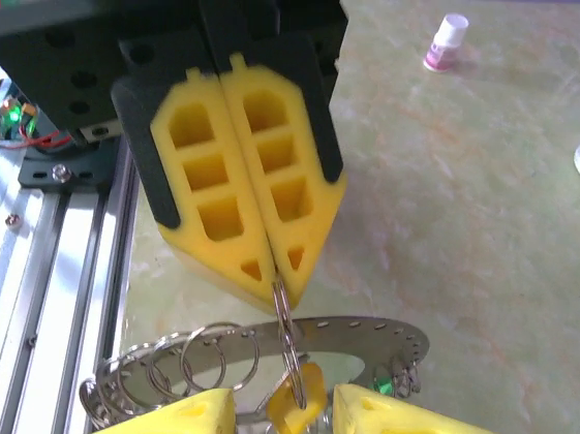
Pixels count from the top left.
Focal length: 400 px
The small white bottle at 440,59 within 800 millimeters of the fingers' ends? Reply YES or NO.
YES.
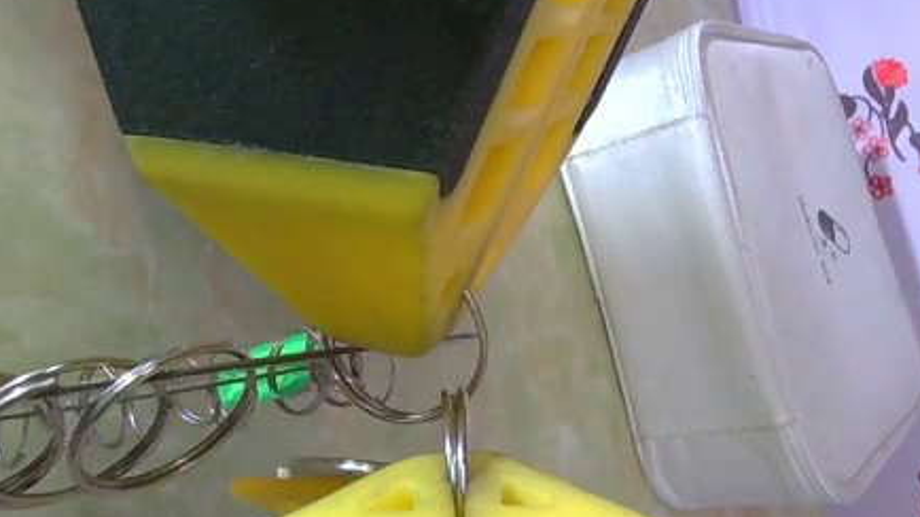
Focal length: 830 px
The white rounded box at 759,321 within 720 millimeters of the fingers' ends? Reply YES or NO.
YES.
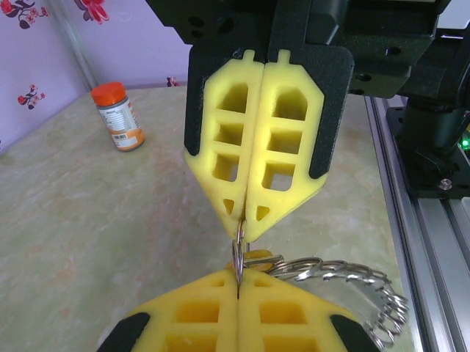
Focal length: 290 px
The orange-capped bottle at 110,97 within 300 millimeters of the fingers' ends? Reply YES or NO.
NO.
